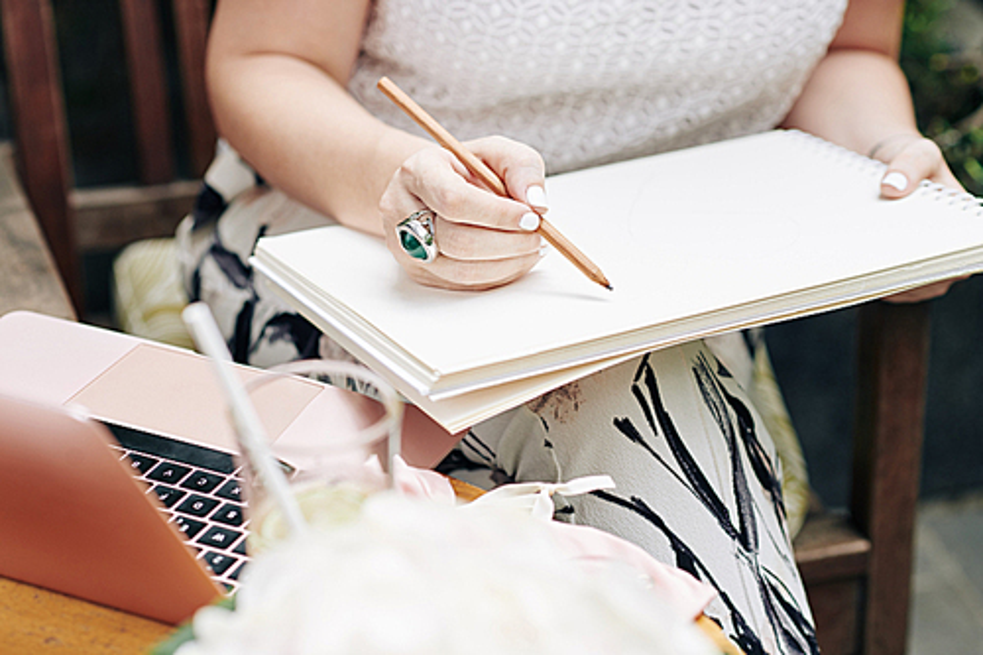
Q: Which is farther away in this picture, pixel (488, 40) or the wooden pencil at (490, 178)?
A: Pixel (488, 40) is farther.
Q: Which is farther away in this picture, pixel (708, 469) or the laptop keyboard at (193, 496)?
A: Pixel (708, 469) is farther.
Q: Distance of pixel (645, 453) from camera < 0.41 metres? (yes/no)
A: No
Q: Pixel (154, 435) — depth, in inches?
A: 30.0 inches or so.
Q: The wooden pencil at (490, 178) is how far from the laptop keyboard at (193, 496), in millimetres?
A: That's roughly 256 millimetres.
